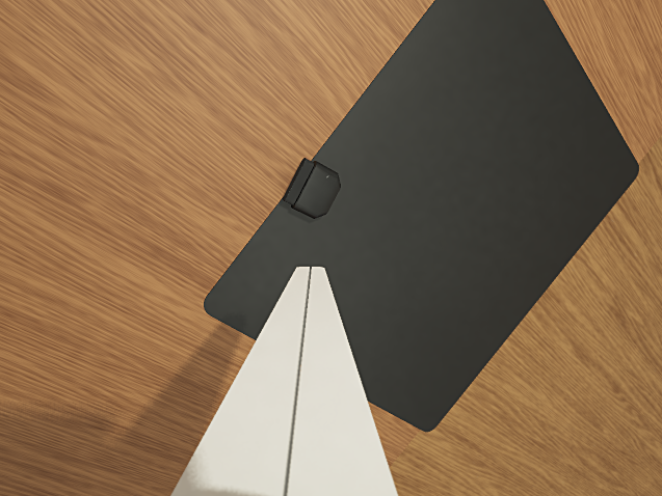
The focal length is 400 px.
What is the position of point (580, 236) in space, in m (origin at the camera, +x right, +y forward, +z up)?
(0.242, 0.389, 0.012)

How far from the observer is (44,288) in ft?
0.798

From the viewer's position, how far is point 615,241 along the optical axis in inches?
60.47

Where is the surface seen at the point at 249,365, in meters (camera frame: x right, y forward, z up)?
(-0.025, 0.125, -0.037)

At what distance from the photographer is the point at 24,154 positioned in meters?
0.220

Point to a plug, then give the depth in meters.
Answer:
(313, 189), 0.269 meters

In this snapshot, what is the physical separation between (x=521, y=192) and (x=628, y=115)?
0.423 feet

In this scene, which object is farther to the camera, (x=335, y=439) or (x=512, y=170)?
(x=512, y=170)

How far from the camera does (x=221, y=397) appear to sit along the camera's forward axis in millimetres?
308

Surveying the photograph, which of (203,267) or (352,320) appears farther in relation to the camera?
(352,320)

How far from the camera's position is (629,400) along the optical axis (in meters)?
1.917

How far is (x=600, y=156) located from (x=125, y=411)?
44.8cm

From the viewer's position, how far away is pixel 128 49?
0.727ft

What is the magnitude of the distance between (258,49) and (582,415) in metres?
2.162

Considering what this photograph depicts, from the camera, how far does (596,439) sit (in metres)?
1.921

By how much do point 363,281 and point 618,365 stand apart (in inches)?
79.24

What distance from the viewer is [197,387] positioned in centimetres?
29.8

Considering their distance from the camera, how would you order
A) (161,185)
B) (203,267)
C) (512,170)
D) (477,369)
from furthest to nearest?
(477,369)
(512,170)
(203,267)
(161,185)
